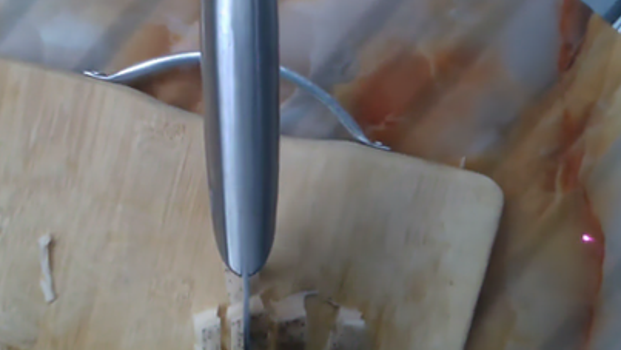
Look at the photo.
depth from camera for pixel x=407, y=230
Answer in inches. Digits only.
11.7

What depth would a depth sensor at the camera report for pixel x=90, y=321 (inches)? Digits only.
11.3

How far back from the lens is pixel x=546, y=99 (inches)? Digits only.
12.4

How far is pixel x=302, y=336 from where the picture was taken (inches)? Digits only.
11.2

